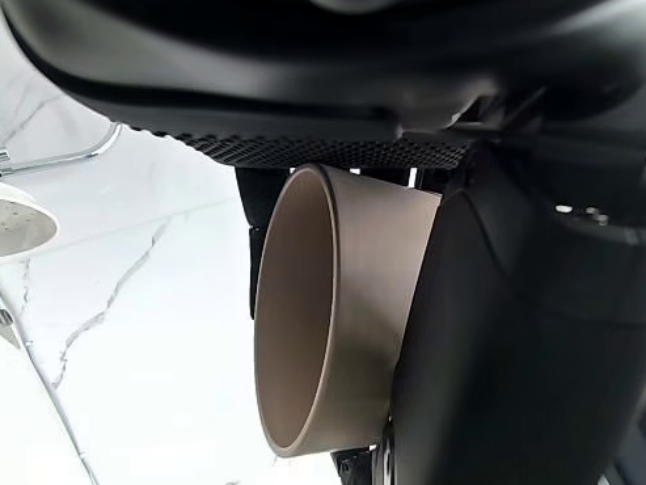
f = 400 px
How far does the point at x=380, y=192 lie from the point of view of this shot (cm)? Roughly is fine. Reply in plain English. The point at x=380, y=192 is at a depth of 11 cm.
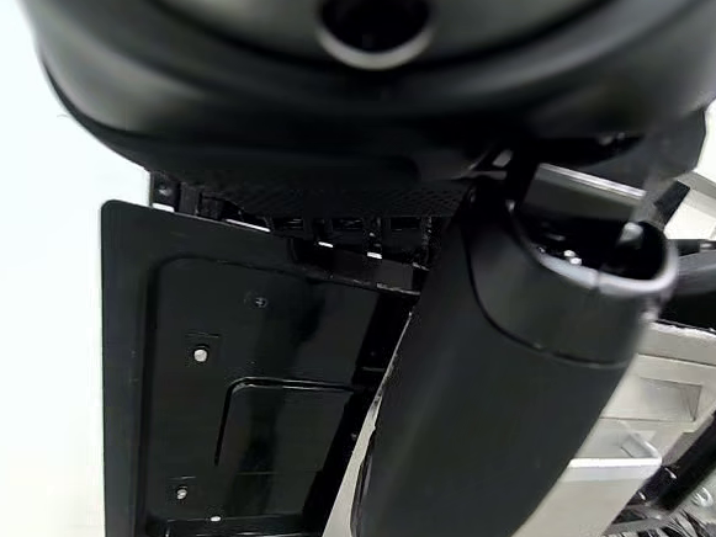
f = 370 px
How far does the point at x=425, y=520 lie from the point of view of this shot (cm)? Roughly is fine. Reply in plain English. The point at x=425, y=520 is at a depth of 8 cm.
